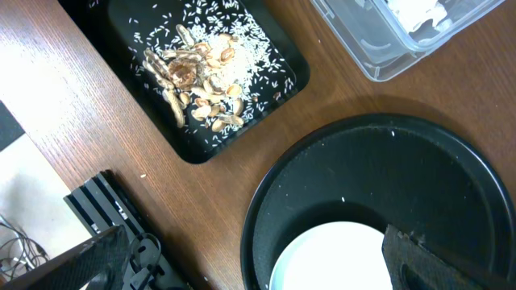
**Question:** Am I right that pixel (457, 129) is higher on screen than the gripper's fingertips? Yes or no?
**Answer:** Yes.

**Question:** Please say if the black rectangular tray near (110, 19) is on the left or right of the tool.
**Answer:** Left.

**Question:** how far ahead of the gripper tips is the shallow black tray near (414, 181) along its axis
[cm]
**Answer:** 22.8 cm.

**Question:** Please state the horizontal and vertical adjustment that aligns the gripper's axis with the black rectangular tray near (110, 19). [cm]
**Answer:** 19.5 cm to the left and 7.1 cm up.

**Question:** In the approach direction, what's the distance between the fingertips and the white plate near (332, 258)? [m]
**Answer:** 0.183 m.

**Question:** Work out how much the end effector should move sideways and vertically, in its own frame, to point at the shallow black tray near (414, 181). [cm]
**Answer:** 21.4 cm to the right and 12.9 cm down.

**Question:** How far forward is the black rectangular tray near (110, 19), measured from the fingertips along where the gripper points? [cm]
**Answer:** 30.6 cm.

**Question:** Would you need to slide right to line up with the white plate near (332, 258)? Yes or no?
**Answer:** Yes.

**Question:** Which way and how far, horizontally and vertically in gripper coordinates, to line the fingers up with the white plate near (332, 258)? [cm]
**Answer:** 10.2 cm to the right and 22.4 cm down.

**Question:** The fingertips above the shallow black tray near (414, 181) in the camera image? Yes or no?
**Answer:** No.

